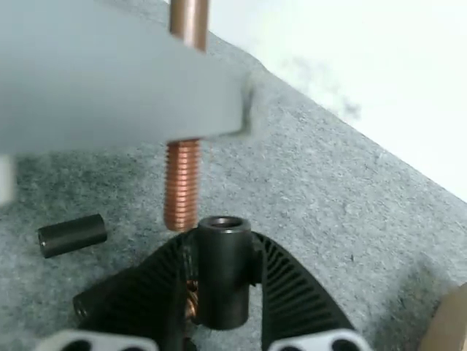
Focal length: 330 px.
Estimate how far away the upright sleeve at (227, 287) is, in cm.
11.1
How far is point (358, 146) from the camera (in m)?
0.40
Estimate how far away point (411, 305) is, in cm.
24.5
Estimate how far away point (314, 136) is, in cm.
38.2
